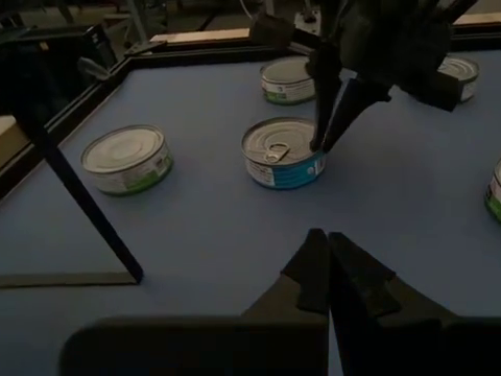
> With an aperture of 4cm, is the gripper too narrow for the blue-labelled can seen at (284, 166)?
Yes
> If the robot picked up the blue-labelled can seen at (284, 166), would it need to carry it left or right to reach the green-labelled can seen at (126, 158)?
left
